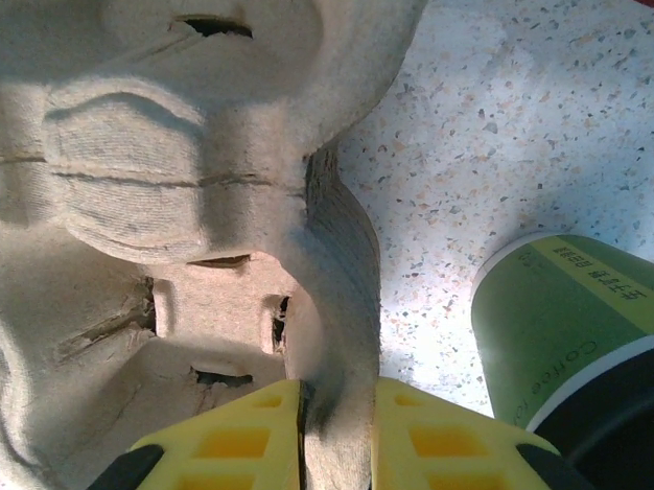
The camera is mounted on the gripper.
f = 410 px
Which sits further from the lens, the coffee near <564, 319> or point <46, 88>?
coffee near <564, 319>
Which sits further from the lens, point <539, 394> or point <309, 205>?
point <539, 394>
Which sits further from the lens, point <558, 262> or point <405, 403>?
point <558, 262>
